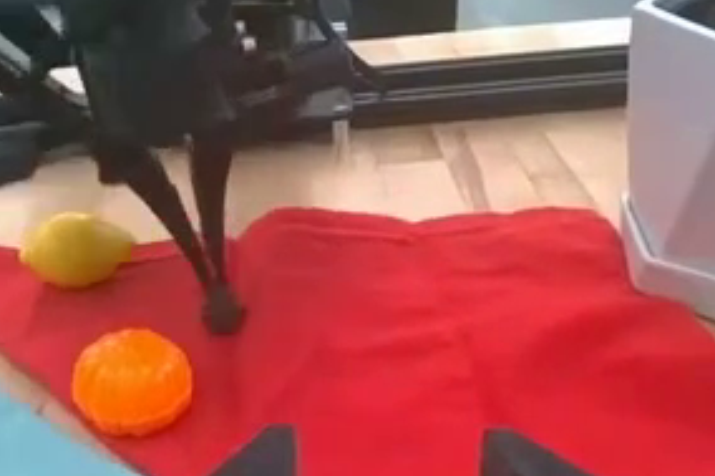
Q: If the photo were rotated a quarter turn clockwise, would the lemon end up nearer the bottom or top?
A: top
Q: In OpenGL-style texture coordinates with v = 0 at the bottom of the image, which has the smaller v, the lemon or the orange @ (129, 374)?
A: the orange
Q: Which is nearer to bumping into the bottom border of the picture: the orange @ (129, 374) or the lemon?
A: the orange
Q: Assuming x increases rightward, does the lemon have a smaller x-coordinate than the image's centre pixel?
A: yes
